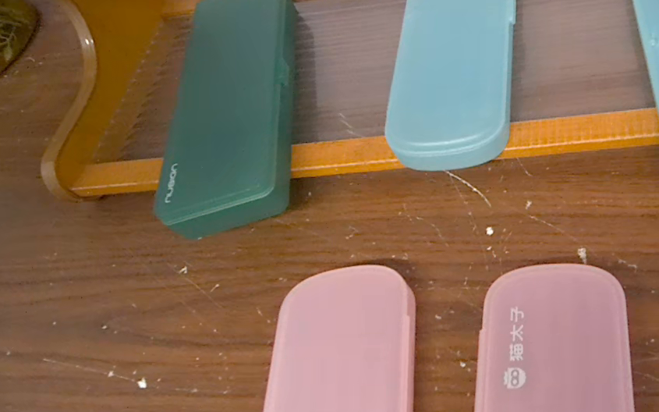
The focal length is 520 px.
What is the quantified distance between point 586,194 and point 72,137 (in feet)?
1.199

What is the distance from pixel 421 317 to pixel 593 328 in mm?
101

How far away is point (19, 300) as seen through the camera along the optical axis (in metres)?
0.454

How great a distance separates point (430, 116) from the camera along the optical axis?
0.318 metres

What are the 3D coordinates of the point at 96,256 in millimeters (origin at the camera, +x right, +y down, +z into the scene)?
(-152, 33, 446)

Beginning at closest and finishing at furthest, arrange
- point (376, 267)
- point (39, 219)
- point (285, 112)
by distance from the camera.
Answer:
1. point (376, 267)
2. point (285, 112)
3. point (39, 219)

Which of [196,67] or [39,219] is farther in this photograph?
[39,219]

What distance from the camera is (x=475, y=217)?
0.317m

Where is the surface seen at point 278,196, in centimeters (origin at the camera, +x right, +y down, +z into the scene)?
(-2.5, -0.6, 34.4)

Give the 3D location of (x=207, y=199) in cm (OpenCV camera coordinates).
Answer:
(-6.4, -0.4, 34.9)

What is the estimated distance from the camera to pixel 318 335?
303 millimetres

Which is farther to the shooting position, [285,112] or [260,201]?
[285,112]

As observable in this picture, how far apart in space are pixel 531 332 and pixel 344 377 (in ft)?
0.325

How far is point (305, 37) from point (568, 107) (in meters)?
0.229

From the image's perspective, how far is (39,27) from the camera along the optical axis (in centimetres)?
67.2

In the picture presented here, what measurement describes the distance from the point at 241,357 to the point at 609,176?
243 millimetres

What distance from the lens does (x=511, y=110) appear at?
1.057 feet

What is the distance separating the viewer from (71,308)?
42.6cm

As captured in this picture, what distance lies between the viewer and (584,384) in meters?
0.221

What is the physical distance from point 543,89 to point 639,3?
8.0 centimetres

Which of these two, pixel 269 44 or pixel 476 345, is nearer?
pixel 476 345

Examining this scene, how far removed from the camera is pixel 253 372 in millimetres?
334

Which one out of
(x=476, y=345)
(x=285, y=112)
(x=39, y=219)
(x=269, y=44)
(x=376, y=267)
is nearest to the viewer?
(x=476, y=345)
